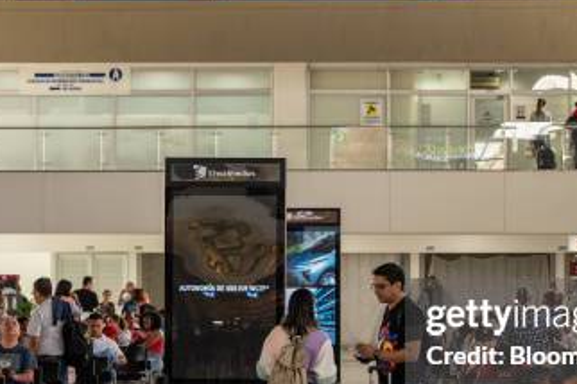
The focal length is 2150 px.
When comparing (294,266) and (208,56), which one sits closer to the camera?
(294,266)

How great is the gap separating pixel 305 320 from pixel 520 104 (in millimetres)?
31455

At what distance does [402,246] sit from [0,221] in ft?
27.6

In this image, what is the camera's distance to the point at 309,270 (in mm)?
34927

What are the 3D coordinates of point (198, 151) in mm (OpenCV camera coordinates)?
(-1621, -722, 38491)

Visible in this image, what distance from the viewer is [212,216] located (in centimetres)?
2235

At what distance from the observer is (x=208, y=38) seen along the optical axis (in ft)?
149

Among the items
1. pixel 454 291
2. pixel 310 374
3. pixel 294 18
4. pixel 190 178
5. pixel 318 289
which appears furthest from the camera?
pixel 294 18

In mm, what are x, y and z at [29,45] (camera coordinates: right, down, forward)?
(-5469, -3084, 45418)

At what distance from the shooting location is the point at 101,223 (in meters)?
40.0

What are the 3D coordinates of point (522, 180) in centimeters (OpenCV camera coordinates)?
(426, -21, 3903)

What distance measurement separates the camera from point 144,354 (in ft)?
96.9

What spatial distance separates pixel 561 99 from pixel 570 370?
112ft

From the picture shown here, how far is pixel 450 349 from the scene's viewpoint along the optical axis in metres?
16.9

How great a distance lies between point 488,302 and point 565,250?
88.5 ft

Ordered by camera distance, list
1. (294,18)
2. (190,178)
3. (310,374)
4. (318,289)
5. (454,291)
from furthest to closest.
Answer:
(294,18) → (318,289) → (190,178) → (454,291) → (310,374)

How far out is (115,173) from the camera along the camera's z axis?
130 feet

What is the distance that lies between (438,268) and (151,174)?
9737 millimetres

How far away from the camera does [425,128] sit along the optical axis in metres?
38.8

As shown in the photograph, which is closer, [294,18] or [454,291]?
[454,291]

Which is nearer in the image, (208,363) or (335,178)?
(208,363)

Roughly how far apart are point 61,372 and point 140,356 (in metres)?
6.78

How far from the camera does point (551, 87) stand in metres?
46.0
